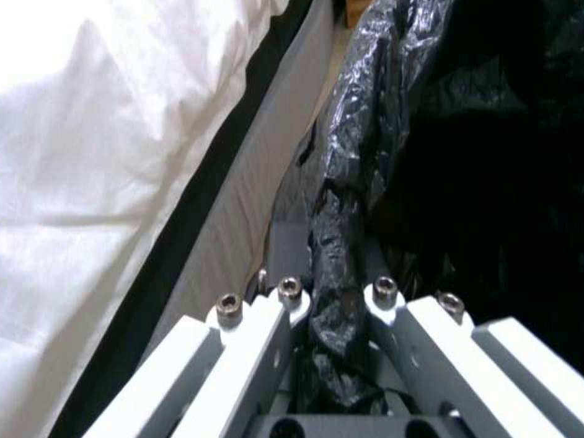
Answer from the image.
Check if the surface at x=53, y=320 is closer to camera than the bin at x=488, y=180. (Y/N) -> N
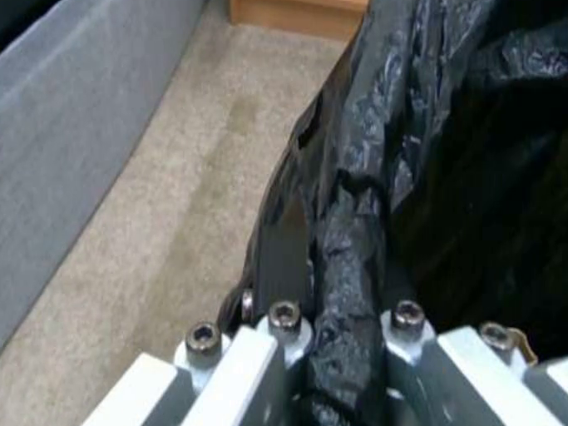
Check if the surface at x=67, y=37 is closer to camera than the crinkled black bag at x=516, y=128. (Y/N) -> N
